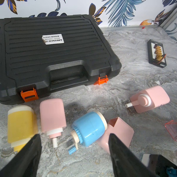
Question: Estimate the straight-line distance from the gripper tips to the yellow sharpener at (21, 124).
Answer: 5.8 in

